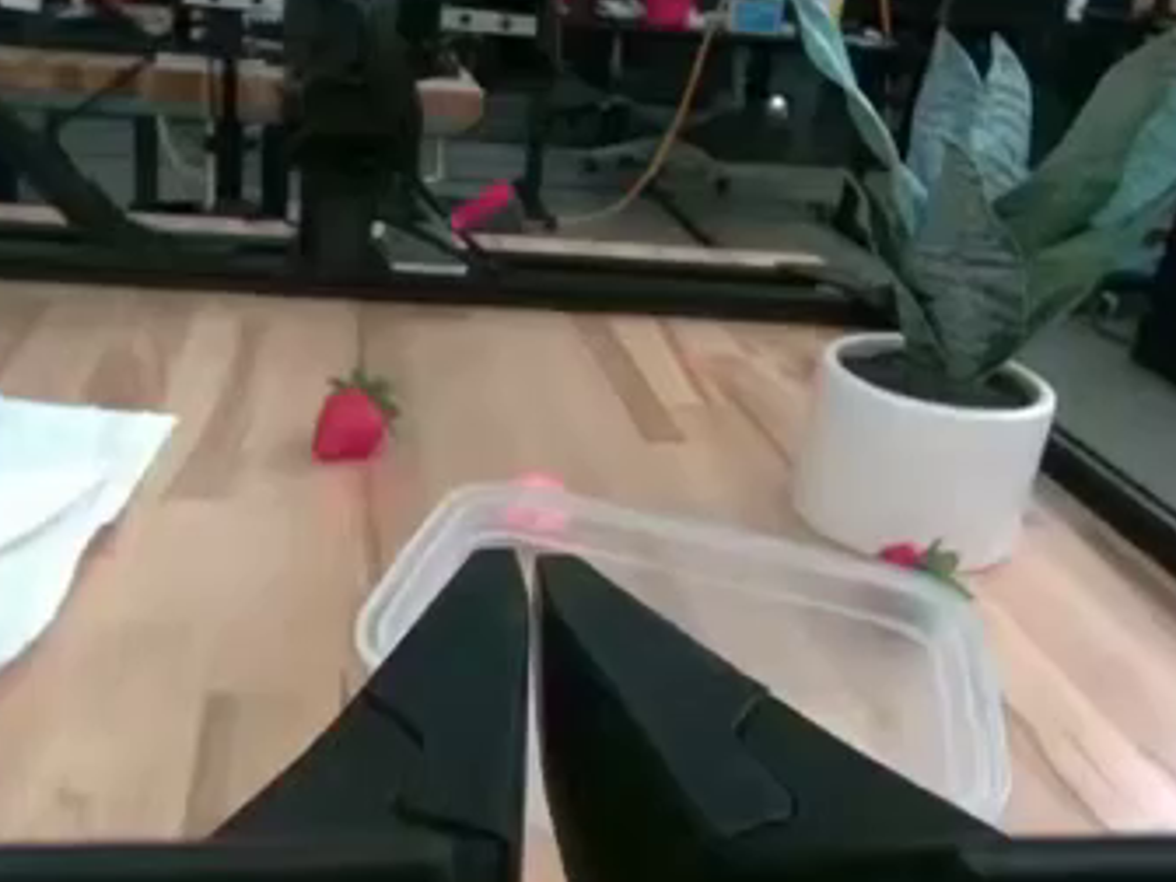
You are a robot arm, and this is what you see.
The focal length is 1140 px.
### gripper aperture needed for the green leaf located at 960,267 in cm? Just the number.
4.3

